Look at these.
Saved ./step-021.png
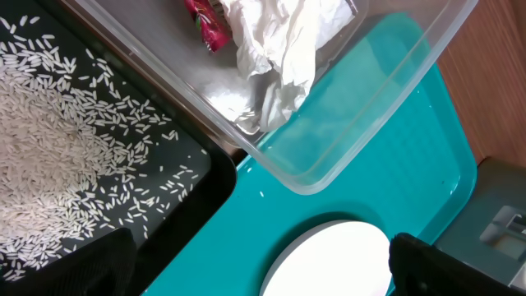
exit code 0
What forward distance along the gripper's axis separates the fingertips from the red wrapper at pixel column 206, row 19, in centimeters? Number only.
10.7
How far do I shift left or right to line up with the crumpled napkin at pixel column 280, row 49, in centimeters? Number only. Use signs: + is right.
+1.2
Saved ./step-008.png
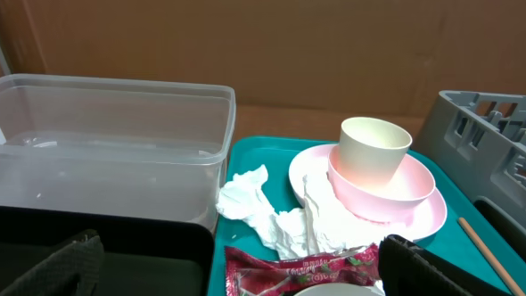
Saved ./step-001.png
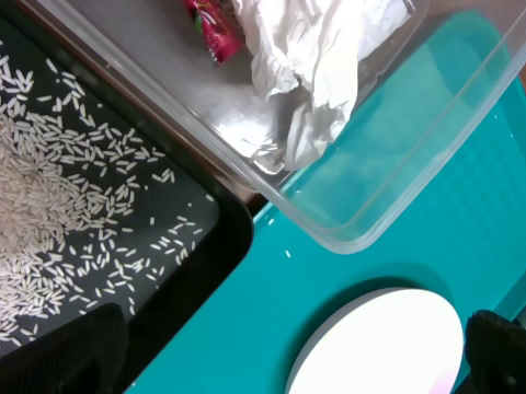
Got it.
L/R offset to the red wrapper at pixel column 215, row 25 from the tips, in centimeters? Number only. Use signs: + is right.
-3.6
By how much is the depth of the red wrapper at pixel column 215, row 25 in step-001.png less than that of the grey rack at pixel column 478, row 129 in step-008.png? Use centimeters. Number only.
20.6
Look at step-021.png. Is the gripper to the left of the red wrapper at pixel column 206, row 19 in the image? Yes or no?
No
